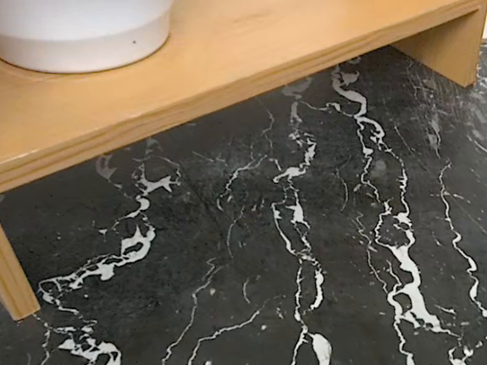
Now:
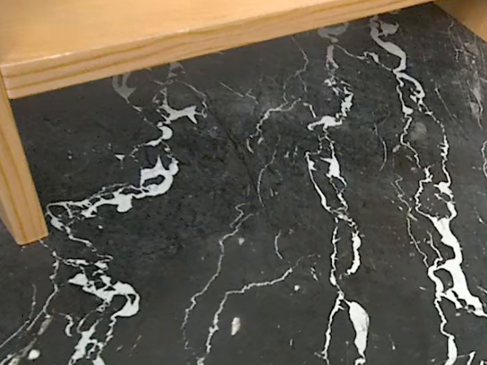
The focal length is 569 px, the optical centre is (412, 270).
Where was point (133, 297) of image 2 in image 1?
[115, 354]
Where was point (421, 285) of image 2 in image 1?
[380, 311]
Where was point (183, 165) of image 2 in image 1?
[159, 231]
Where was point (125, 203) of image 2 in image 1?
[108, 272]
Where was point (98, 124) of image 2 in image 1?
[83, 204]
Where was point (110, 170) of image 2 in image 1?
[94, 244]
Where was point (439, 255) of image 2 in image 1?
[398, 280]
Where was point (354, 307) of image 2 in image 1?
[317, 339]
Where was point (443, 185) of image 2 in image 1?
[402, 216]
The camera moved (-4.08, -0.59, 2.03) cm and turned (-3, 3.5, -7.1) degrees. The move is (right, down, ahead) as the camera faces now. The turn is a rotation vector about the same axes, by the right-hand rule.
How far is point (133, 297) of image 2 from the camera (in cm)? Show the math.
Same point in image 1: (115, 354)
Lens distortion: small, but non-square pixels can throw off triangulation
Depth ≈ 24.0 cm
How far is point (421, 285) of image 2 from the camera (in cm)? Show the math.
Same point in image 1: (380, 311)
Lens distortion: small
Corrected for the turn = (380, 311) rotated by (3, -3.5, 7.1) degrees = (342, 275)
Shift in x = 342 - 421 = -79 px
Pixels from centre = 342 - 412 = -70 px
Depth = (focal length × move right - pixels from centre × move ahead) / shift = (569 × (-4.08) - (-70) × 2.03) / (-79) = (-2321.52 - (-142.1)) / (-79) = -2179.42 / (-79) = 27.6 cm
